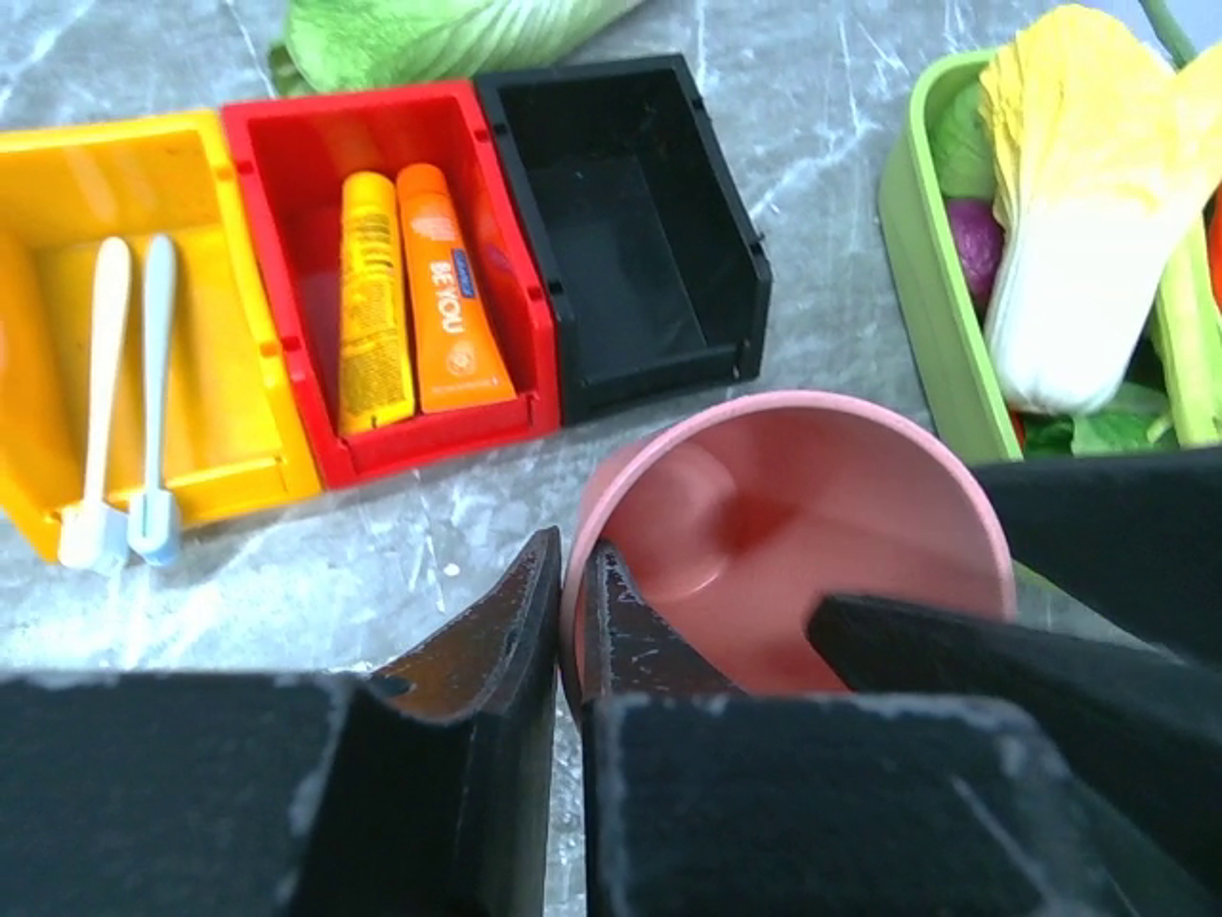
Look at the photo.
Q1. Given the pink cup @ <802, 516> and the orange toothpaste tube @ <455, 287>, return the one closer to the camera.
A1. The pink cup.

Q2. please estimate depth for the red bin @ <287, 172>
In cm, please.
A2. Approx. 38.0 cm.

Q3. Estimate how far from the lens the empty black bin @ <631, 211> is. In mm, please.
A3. Approx. 467 mm.

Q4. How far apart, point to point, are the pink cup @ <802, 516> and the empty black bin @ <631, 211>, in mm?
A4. Approx. 320 mm.

